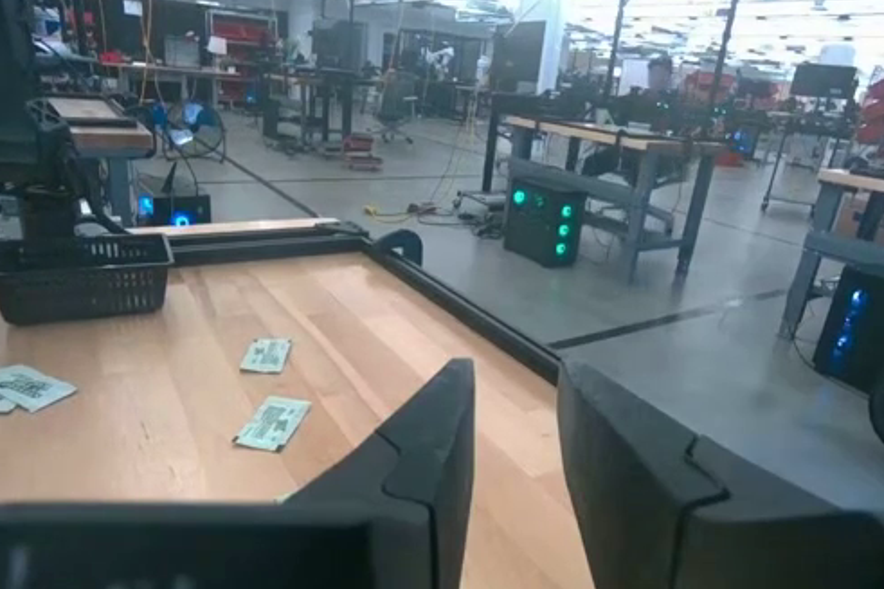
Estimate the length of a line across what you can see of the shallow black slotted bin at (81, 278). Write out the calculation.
True span ≈ 8.0 cm
Edge pixels: (73, 238), (77, 319)
Span in the image = √((77 − 73)² + (319 − 238)²) = 81 px
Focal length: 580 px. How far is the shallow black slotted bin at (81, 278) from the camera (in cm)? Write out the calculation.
Distance = focal length × true span ÷ span in the image = 580 × 8.0 ÷ 81 = 57.3 cm
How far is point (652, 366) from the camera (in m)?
2.406
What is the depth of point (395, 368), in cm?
51.9
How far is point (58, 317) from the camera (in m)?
0.535
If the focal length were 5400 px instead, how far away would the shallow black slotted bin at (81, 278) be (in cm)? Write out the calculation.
Distance = focal length × true span ÷ span in the image = 5400 × 8.0 ÷ 81 = 533.3 cm
